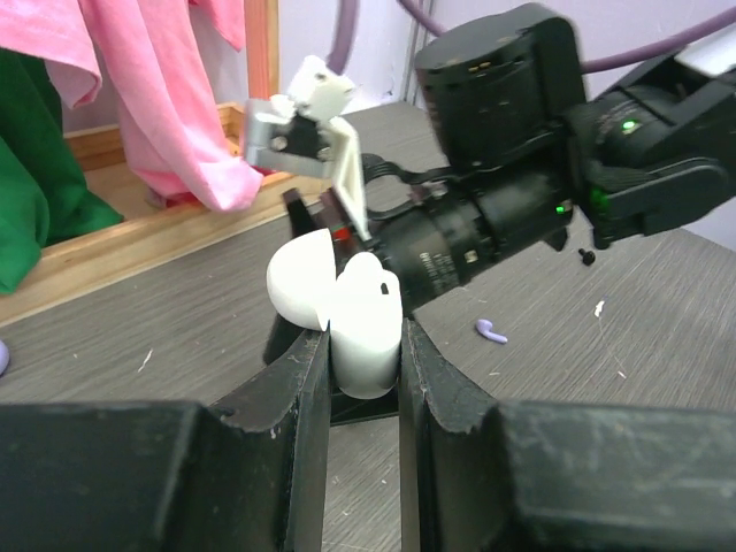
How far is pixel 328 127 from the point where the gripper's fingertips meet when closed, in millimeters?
91

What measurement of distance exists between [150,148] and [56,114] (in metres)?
0.145

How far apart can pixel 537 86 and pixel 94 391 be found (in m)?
0.360

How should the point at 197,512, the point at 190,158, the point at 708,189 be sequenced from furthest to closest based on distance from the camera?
the point at 190,158 > the point at 708,189 > the point at 197,512

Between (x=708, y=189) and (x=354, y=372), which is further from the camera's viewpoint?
(x=708, y=189)

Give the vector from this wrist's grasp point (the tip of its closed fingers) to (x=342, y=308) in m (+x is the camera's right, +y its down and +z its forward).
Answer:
(-0.005, -0.009, -0.026)

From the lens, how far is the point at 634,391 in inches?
15.78

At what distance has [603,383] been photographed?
1.324ft

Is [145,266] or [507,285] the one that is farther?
[507,285]

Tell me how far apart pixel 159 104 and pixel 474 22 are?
9.52 inches

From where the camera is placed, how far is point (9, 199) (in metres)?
0.335

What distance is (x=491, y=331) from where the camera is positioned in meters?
0.437

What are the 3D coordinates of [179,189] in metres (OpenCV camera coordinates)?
(-0.178, -0.085, 0.425)

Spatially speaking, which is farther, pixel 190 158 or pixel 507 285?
pixel 507 285

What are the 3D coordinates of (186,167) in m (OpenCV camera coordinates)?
(-0.151, -0.093, 0.373)

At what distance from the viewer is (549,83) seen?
198 millimetres

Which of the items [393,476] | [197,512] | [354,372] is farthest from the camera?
[393,476]

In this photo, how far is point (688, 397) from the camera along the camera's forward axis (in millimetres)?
402

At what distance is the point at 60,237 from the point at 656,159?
1.608 ft

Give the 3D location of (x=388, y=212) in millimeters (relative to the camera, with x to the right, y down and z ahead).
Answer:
(11, -36, 245)

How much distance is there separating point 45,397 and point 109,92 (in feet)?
1.341

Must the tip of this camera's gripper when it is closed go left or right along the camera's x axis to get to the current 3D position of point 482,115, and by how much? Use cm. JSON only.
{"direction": "right", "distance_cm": 5.3}

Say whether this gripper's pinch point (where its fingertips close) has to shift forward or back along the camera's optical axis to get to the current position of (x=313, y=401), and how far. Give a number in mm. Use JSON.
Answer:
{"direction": "back", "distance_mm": 57}

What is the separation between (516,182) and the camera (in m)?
0.231

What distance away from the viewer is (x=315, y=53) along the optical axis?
74.7cm

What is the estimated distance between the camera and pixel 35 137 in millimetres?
398

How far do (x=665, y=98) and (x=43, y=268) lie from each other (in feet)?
1.486
